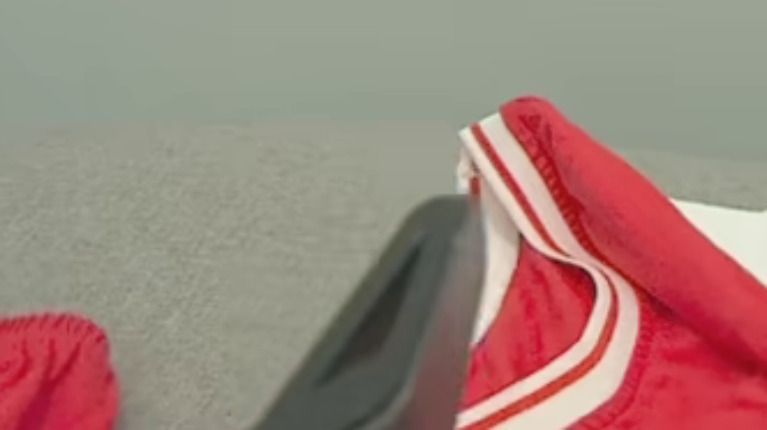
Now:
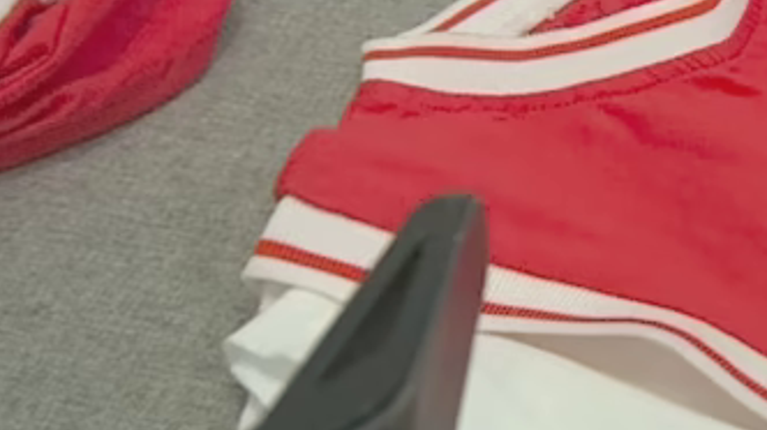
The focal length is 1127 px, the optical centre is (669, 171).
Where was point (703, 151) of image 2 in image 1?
out of view
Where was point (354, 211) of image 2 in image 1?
out of view
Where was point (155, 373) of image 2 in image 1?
out of view
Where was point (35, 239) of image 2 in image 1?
out of view
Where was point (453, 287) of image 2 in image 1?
on the gripper
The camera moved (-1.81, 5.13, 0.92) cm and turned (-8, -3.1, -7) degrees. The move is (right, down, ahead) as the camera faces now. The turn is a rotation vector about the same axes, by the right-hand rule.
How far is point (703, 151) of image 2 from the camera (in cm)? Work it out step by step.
Same point in image 1: out of view, so can't triangulate
Depth ≈ 26.0 cm
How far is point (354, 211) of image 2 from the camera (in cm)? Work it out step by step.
Same point in image 1: out of view, so can't triangulate
Depth ≈ 21.7 cm
